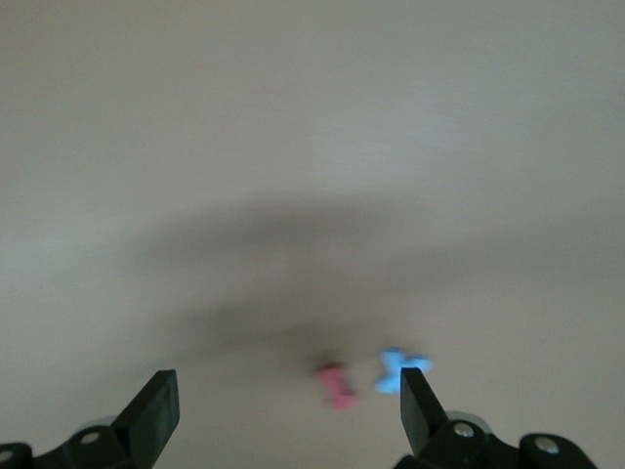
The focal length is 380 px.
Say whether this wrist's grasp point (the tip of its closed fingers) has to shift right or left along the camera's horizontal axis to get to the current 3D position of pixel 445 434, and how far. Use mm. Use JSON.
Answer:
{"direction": "right", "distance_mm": 46}

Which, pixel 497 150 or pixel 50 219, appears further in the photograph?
pixel 50 219

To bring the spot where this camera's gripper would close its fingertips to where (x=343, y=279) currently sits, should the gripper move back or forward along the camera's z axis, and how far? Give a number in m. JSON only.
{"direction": "forward", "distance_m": 0.102}

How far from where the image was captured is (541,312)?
25.8cm

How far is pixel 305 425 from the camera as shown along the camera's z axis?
11.09 inches

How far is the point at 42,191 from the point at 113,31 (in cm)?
12.6

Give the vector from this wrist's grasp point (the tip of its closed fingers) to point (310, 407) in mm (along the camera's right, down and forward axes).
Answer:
(7, 68, 116)

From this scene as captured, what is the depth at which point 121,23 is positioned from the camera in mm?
257

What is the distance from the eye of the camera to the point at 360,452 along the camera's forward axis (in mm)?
281

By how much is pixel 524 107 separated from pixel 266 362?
0.816 ft

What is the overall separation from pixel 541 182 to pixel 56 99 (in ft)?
1.116

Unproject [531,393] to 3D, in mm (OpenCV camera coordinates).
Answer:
(154, 111, 265)

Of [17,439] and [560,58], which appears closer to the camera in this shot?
[560,58]

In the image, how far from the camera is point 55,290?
0.936ft

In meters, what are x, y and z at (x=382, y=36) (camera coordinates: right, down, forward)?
(0.044, -0.130, 0.244)

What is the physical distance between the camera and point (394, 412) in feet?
0.901

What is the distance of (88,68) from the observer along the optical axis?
10.33 inches

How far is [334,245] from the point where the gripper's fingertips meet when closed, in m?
0.116

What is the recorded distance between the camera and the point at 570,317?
0.841 feet

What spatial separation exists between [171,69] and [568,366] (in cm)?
34.3

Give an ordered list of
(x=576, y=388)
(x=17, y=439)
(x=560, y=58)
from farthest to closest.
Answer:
1. (x=17, y=439)
2. (x=576, y=388)
3. (x=560, y=58)

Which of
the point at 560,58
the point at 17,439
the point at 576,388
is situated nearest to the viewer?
the point at 560,58

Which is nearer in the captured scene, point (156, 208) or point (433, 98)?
point (433, 98)

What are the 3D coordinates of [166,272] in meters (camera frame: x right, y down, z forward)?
(-0.109, 0.026, 0.276)

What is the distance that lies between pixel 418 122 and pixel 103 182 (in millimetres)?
226

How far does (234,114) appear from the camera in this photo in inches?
10.15

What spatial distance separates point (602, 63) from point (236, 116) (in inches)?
9.29
